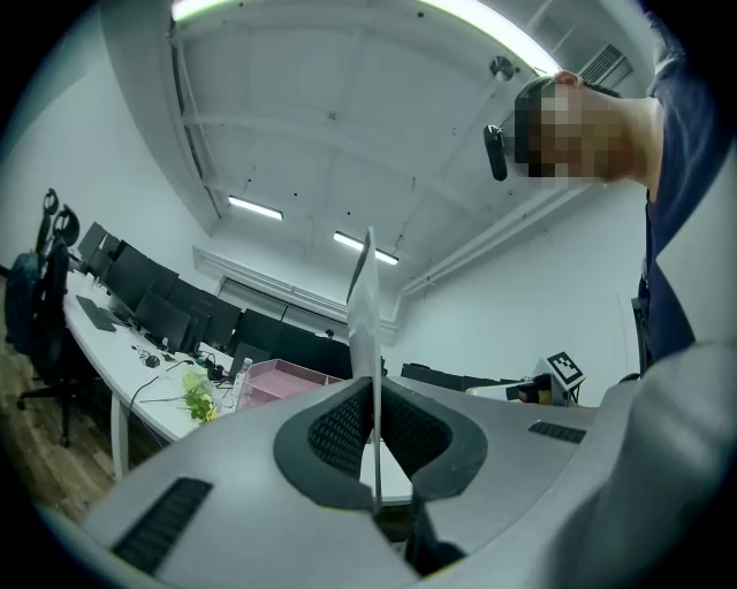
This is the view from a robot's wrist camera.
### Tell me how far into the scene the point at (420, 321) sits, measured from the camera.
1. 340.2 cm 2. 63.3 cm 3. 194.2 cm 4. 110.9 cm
1. 340.2 cm

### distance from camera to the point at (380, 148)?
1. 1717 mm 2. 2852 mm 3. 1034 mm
1. 1717 mm

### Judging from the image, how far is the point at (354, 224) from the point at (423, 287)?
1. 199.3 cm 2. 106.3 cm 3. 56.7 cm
1. 199.3 cm

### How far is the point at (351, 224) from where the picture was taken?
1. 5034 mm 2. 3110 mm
2. 3110 mm

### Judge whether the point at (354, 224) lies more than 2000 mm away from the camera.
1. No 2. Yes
2. Yes

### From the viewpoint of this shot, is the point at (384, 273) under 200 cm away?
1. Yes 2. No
2. No

